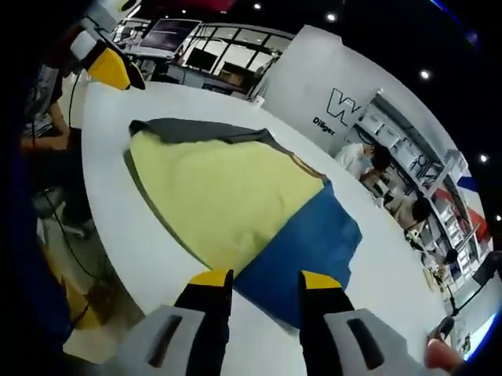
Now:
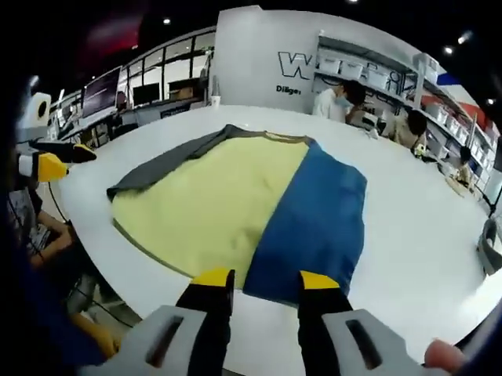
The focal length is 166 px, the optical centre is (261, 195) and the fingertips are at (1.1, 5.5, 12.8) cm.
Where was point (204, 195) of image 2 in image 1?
[224, 180]
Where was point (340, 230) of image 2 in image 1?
[328, 269]
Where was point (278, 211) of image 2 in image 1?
[284, 230]
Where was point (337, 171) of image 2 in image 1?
[341, 219]
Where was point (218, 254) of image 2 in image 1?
[219, 243]
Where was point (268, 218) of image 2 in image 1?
[275, 232]
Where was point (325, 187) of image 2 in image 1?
[327, 227]
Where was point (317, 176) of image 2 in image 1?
[323, 214]
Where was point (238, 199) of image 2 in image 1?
[253, 201]
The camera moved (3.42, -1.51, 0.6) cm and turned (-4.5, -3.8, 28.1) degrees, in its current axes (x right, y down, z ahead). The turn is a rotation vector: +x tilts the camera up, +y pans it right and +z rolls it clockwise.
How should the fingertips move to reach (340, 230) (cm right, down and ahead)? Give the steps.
Same point in image 1: (328, 269)
Lens distortion: too large to triangulate
Depth by eye: about 15.9 cm
Right of the camera: about 8.4 cm
Down from the camera: about 3.7 cm
Offset = (right, down, depth) - fingertips = (8.4, 3.7, 15.9) - (1.1, 5.5, 12.8) = (7.3, -1.8, 3.1) cm
Between the fingers? no
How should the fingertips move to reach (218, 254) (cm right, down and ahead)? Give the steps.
Same point in image 1: (219, 243)
Lens distortion: small
Without the rotation = (219, 243) rotated by (4.5, 3.8, -28.1) degrees = (254, 240)
Parallax in x = 254 - 218 = 36 px
Pixels from centre = 254 - 261 = -7 px
Depth = (focal length * move right - pixels from centre * move ahead) / parallax = (166 * 3.42 - (-7) * 0.6) / 36 = (567.72 - (-4.2)) / 36 = 571.92 / 36 = 15.9 cm
Right of the camera: about -4.4 cm
Down from the camera: about 6.1 cm
Offset = (right, down, depth) - fingertips = (-4.4, 6.1, 15.9) - (1.1, 5.5, 12.8) = (-5.5, 0.6, 3.1) cm
Between the fingers? no
